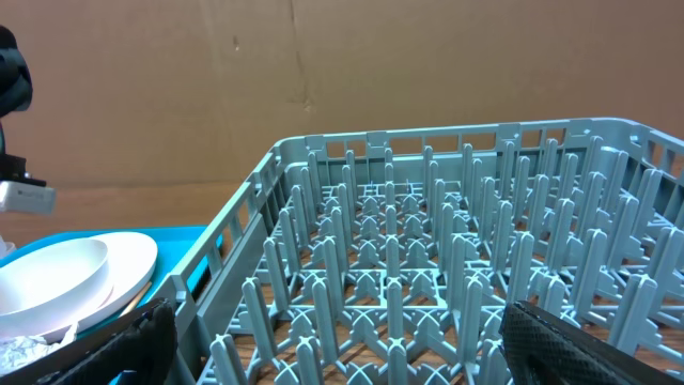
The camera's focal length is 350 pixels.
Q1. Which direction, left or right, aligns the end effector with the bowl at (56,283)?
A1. left

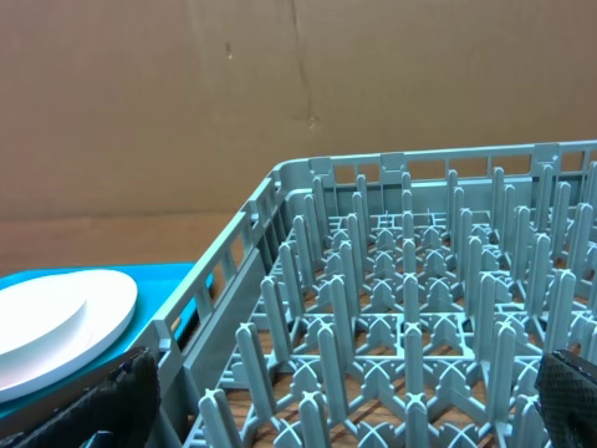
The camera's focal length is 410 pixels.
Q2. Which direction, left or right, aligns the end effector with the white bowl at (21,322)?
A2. left

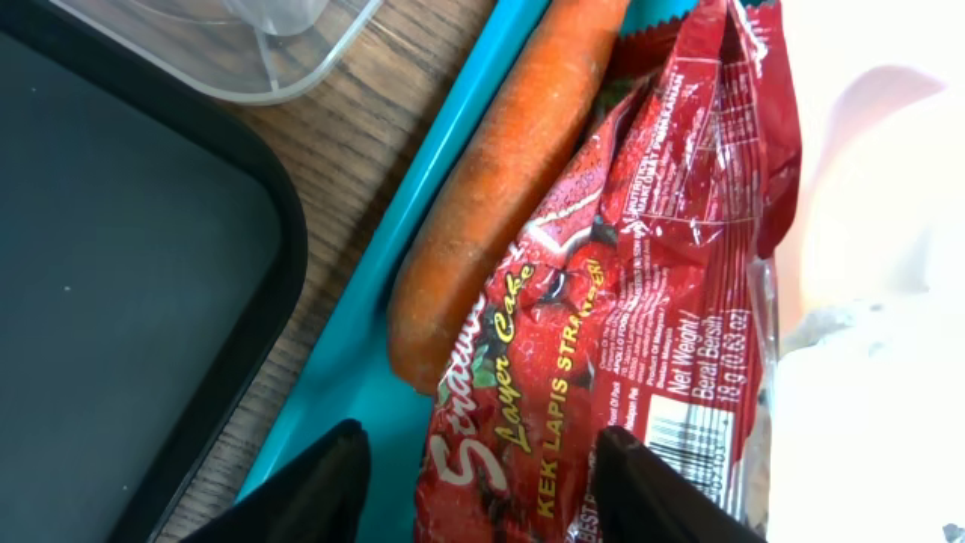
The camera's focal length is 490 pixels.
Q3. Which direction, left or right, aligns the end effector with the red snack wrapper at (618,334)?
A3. right

